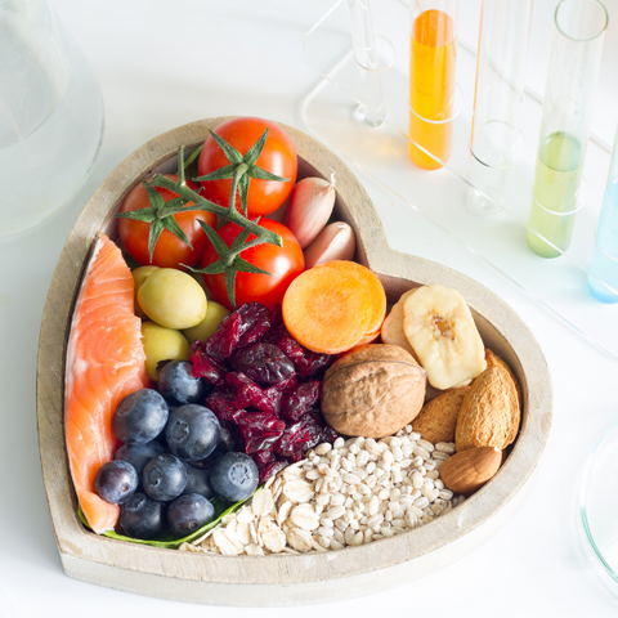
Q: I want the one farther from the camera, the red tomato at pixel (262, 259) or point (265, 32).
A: Farther: point (265, 32)
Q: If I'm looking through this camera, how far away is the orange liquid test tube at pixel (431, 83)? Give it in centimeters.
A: Somewhere near 42.0 centimeters.
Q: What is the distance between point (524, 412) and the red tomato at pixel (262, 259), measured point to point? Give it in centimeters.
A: 10.8 centimeters or so.
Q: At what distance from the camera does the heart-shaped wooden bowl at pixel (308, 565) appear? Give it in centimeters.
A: About 37.8 centimeters from the camera.
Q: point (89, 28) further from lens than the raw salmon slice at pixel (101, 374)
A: yes
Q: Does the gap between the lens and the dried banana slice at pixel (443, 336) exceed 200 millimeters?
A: yes
